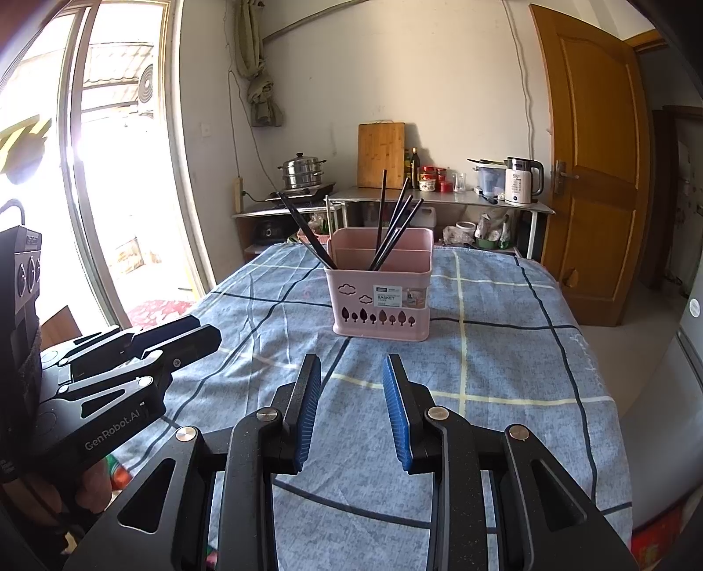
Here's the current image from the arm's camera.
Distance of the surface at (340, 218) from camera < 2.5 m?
yes
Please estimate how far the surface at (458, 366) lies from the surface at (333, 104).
1.83 m
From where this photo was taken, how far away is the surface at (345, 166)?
1.70 m
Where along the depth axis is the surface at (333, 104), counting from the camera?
1.50 m
